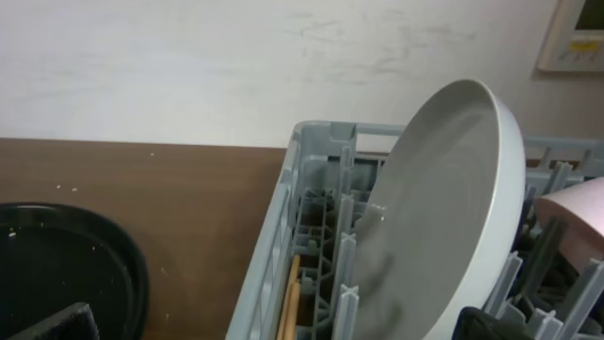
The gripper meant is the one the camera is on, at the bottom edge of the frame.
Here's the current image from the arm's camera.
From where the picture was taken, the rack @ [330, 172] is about 0.471 m away.
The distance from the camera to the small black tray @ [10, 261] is 0.370 m.
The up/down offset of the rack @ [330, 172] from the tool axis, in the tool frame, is 0.106 m down.
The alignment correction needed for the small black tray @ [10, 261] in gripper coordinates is 0.263 m to the left and 0.150 m down.
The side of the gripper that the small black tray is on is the left.
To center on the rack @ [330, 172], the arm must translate right.
